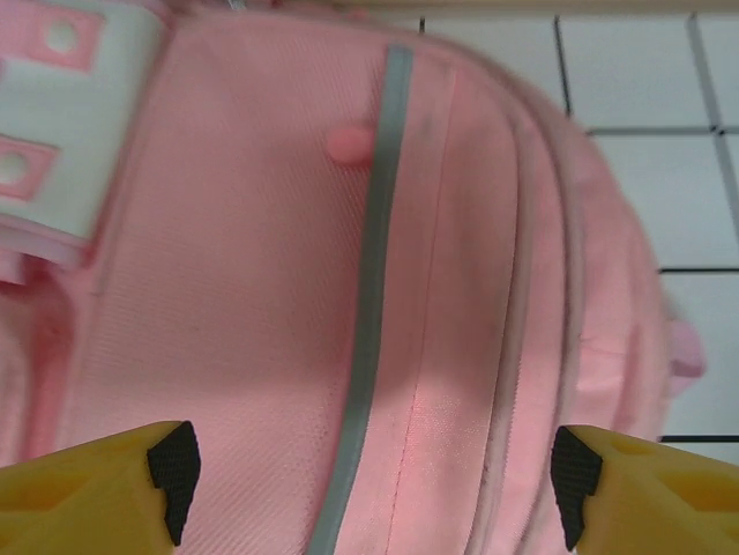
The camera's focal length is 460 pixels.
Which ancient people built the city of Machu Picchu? The Inca built Machu Picchu in the 15th century.
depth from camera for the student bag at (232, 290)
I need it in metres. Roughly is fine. Roughly 0.16 m from the viewpoint.
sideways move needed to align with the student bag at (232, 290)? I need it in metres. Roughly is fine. Roughly 0.05 m left.
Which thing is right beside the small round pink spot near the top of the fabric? The small round pink spot is next to the grey strip.
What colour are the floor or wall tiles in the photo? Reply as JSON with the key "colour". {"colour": "white"}
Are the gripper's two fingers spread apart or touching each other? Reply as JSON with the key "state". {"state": "spread apart"}
